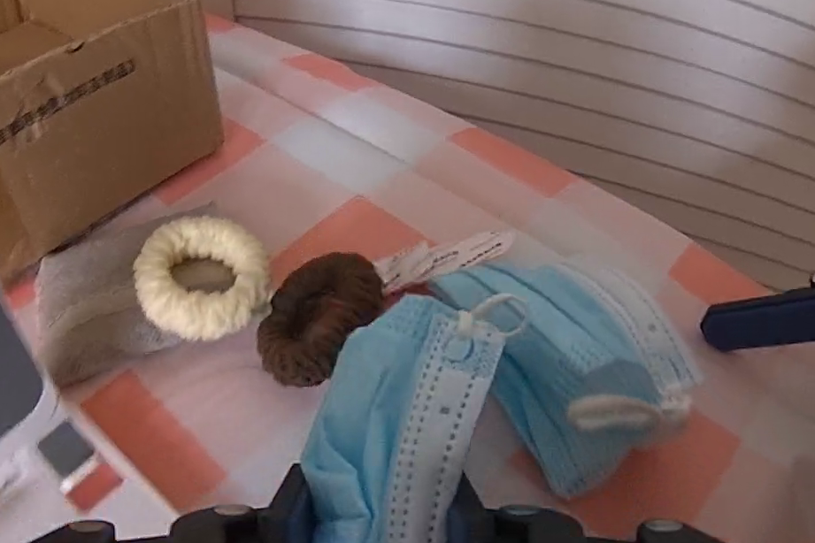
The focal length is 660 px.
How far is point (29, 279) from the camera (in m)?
0.233
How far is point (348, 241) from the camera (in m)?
0.243
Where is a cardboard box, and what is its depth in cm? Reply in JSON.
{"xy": [98, 99], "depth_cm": 21.4}
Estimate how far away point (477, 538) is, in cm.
10.3
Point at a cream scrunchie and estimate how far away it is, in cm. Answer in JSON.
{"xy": [196, 315], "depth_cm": 18.9}
